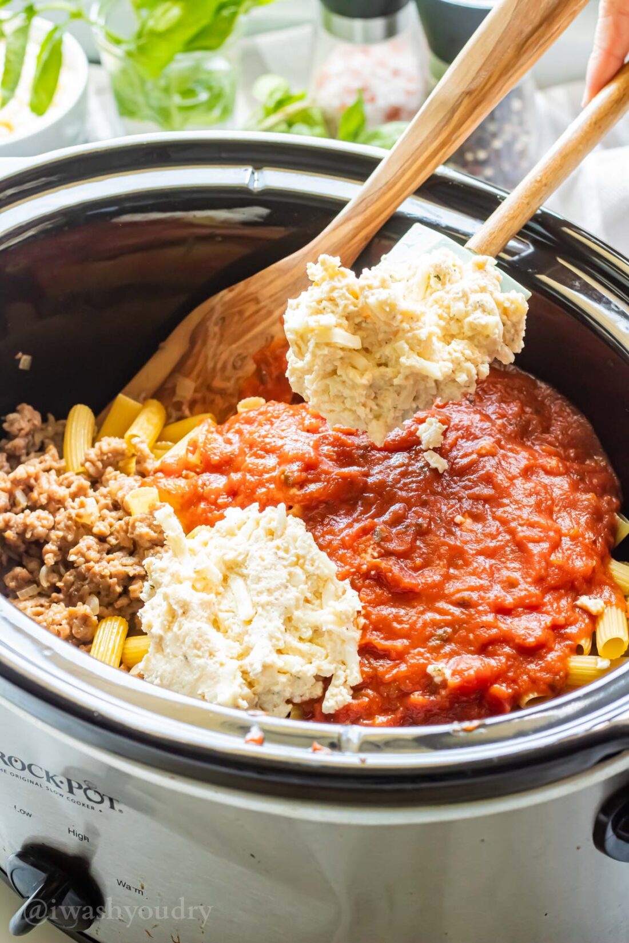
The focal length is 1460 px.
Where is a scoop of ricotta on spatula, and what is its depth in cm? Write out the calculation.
Location: (399, 335)
Endpoints: (287, 368), (525, 295)
Size in pixels = √((525 - 287)² + (368 - 295)²) = 249 px
Actual size ≈ 10.6 cm
Distance = focal length · actual size / size in pixels = 1460 · 10.6 / 249 = 62.2 cm
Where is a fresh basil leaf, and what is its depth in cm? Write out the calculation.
Location: (47, 71)
Endpoints: (38, 114), (56, 27)
Size in pixels = √((56 - 38)² + (114 - 27)²) = 89 px
Actual size ≈ 5.0 cm
Distance = focal length · actual size / size in pixels = 1460 · 5.0 / 89 = 82.0 cm
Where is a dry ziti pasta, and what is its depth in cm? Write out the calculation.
Location: (78, 436)
Endpoints: (72, 471), (83, 406)
Size in pixels = √((83 - 72)² + (471 - 406)²) = 66 px
Actual size ≈ 3.3 cm
Distance = focal length · actual size / size in pixels = 1460 · 3.3 / 66 = 73.0 cm
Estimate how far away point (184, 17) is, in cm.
84.3
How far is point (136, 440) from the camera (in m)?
0.713
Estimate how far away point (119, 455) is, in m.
0.708
